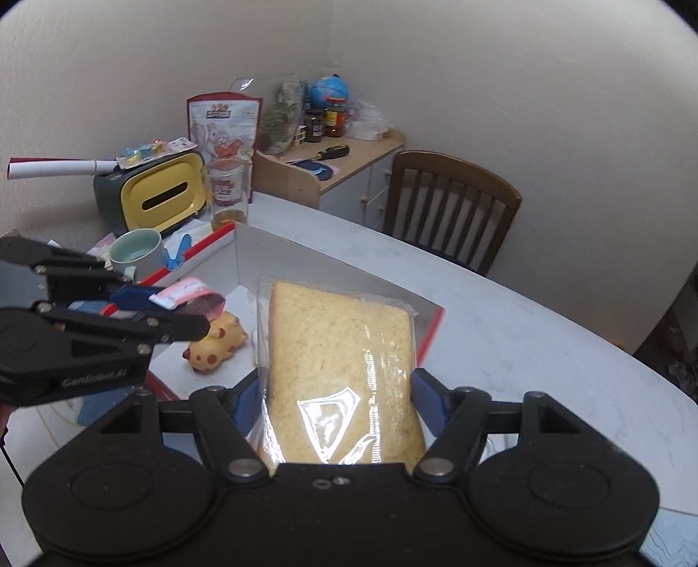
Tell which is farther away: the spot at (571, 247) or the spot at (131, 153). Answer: The spot at (571, 247) is further away.
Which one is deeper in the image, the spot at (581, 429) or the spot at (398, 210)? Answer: the spot at (398, 210)
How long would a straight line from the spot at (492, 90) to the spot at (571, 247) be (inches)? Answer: About 24.3 inches apart.
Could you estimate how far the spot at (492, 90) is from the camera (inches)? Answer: The camera is 31.8 inches from the spot at (492, 90).
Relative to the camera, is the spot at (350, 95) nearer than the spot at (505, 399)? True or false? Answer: false
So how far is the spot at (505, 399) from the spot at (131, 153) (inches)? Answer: About 27.3 inches, straight-line.
